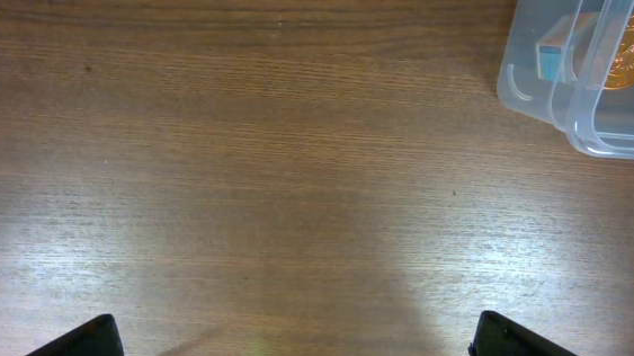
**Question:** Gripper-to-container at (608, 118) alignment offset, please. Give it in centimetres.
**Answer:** The planar move that aligns the end effector with the container is 22.6 cm right and 1.2 cm up.

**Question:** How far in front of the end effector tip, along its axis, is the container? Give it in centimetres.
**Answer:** Along the tool axis, the container sits beyond the tool tip by 19.5 cm.

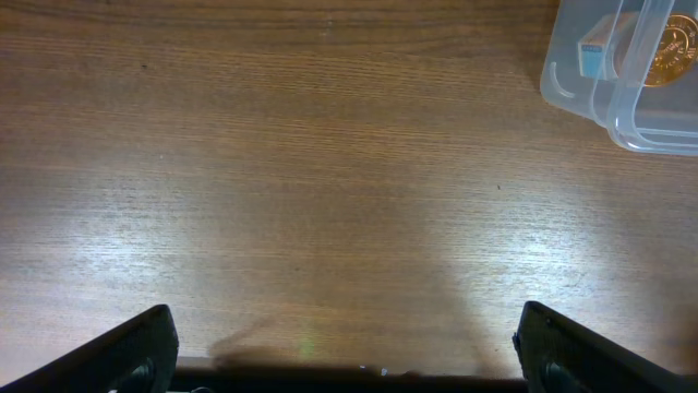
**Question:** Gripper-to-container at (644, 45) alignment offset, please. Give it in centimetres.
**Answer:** The planar move that aligns the end effector with the container is 13.5 cm right and 6.4 cm up.

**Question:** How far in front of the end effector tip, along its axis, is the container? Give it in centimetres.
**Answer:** Along the tool axis, the container sits beyond the tool tip by 10.4 cm.

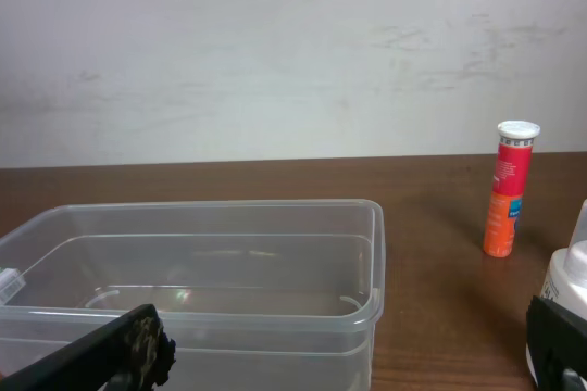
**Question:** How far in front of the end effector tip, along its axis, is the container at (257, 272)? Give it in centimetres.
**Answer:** Along the tool axis, the container at (257, 272) sits beyond the tool tip by 20.7 cm.

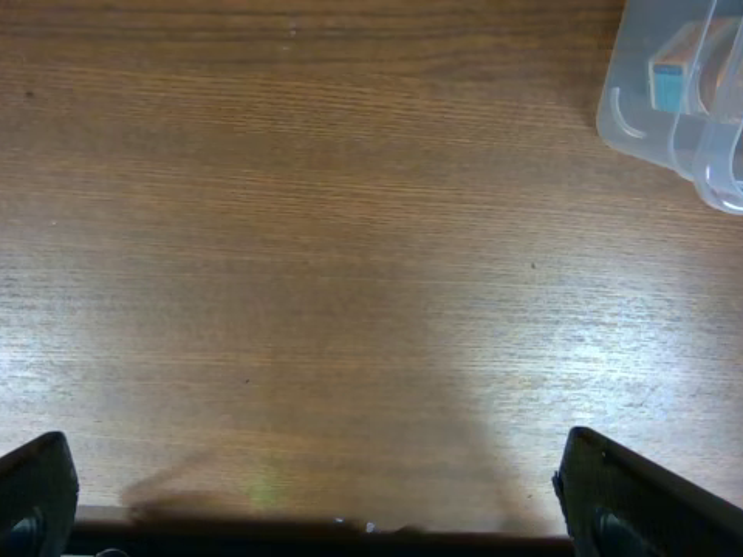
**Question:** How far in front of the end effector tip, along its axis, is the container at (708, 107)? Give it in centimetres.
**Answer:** Along the tool axis, the container sits beyond the tool tip by 10.3 cm.

